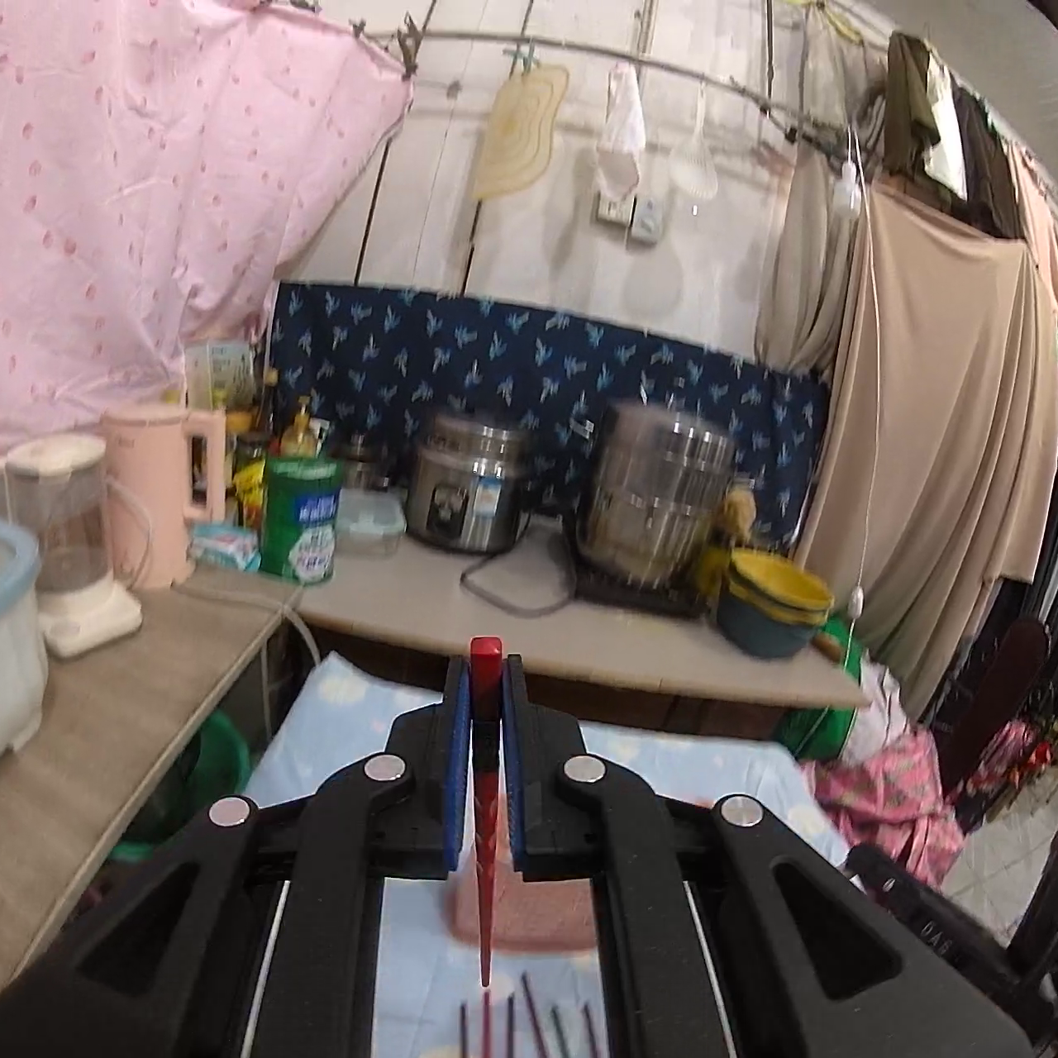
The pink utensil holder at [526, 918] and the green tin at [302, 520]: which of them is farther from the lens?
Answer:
the green tin
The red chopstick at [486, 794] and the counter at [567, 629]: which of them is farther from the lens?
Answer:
the counter
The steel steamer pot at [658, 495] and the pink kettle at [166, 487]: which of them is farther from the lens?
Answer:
the steel steamer pot
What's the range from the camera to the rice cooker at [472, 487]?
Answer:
95.0 cm
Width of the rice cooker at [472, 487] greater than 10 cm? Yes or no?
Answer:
yes
